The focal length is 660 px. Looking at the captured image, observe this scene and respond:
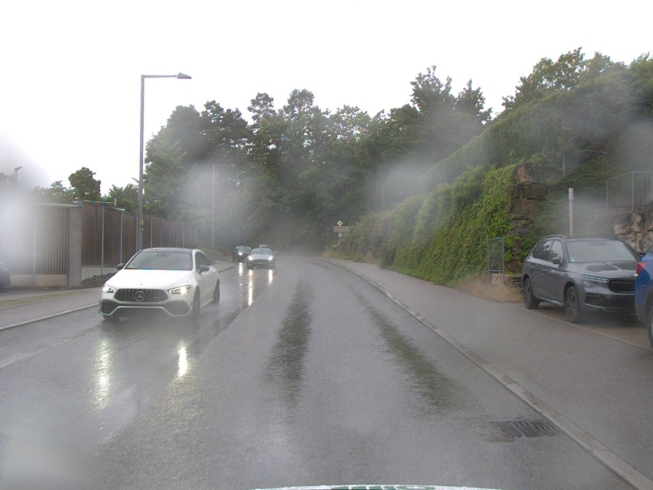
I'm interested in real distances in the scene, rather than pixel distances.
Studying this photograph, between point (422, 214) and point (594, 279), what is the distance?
16.5 m

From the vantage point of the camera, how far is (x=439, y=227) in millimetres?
26140

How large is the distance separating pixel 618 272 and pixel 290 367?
629 cm

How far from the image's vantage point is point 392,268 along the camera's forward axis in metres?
33.9

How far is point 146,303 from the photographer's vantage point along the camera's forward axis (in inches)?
533

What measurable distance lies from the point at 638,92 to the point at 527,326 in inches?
382

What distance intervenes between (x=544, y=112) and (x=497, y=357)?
12.6 metres

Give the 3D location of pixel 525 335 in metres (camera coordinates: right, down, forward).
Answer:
(3.17, 1.36, 10.38)

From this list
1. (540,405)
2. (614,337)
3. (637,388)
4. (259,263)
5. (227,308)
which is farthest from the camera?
(259,263)

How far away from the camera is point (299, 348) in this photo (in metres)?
9.67

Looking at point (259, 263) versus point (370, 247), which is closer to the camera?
point (259, 263)

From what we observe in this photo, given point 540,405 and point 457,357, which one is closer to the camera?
point 540,405

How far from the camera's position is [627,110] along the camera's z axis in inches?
706

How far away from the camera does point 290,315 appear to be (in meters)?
14.6

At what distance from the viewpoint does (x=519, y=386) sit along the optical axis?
22.8 feet

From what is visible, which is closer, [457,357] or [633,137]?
[457,357]

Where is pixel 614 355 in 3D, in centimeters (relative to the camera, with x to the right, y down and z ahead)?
(374, 137, 844)

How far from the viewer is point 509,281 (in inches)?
660

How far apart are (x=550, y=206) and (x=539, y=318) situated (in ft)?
22.5

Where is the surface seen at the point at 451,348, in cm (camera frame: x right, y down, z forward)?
(188, 147, 979)

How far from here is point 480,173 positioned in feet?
71.7

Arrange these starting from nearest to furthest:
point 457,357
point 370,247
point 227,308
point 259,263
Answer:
point 457,357, point 227,308, point 259,263, point 370,247

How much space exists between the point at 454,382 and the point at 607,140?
44.3 feet
